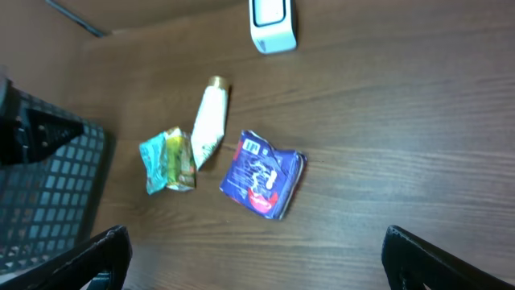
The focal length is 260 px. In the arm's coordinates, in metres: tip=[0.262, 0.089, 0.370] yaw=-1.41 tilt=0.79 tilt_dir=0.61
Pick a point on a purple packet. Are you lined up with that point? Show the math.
Purple packet: pixel (260, 181)
Spot straight below the gripper: (348, 220)
Offset right in the picture: about -0.133 m
Offset up in the picture: about 0.064 m
Picture right, in the arm's axes = (cos(yaw), sin(yaw)) = (cos(-1.41), sin(-1.41)) = (0.160, -0.987)
Picture up, in the arm's axes = (-sin(yaw), cos(yaw)) = (0.987, 0.160)
Move = offset right * picture right + offset up * picture up = -0.133 * (0.160, -0.987) + 0.064 * (0.987, 0.160) = (0.042, 0.142) m
Target = tip + move = (0.262, 0.089) + (0.042, 0.142) = (0.304, 0.231) m
Length of the move = sqrt(0.042^2 + 0.142^2) = 0.148 m
Lined up (within 0.02 m)? 0.148 >= 0.02, so no
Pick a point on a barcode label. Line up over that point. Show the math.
Barcode label: pixel (251, 146)
Spot straight below the gripper: (348, 220)
Offset right in the picture: about -0.153 m
Offset up in the picture: about 0.130 m
Picture right, in the arm's axes = (cos(yaw), sin(yaw)) = (cos(-1.41), sin(-1.41)) = (0.160, -0.987)
Picture up, in the arm's axes = (-sin(yaw), cos(yaw)) = (0.987, 0.160)
Move = offset right * picture right + offset up * picture up = -0.153 * (0.160, -0.987) + 0.130 * (0.987, 0.160) = (0.104, 0.172) m
Target = tip + move = (0.262, 0.089) + (0.104, 0.172) = (0.366, 0.261) m
Length of the move = sqrt(0.104^2 + 0.172^2) = 0.201 m
Lined up to begin with (within 0.02 m)? 0.201 >= 0.02, so no
